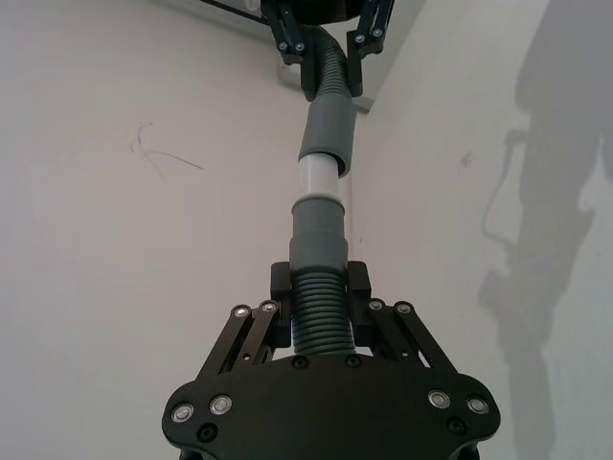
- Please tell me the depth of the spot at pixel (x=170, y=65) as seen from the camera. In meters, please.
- roughly 0.837 metres
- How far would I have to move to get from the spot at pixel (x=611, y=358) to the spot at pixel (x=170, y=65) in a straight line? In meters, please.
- roughly 0.904 metres
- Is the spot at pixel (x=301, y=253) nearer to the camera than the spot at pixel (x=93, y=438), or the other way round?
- the spot at pixel (x=301, y=253)
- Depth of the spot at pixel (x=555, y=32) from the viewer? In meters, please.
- roughly 0.348 metres
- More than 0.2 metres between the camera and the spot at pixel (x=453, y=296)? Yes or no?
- yes
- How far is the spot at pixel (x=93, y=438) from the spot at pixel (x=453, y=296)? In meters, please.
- roughly 0.416 metres
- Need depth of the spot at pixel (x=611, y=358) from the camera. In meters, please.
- roughly 0.197 metres
